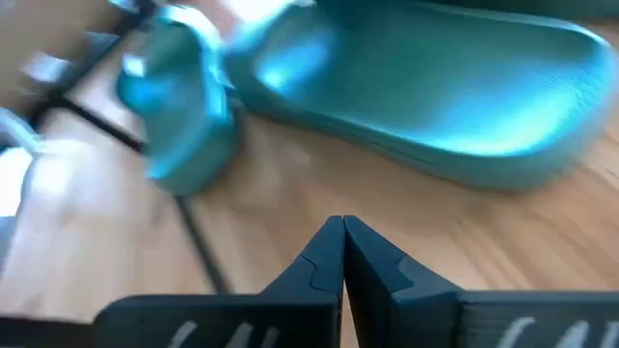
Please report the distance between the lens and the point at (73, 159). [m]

0.39

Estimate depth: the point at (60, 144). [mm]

440

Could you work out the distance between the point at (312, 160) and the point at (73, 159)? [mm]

359

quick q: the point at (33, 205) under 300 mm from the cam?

no

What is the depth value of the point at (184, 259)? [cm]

21

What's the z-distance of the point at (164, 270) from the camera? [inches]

9

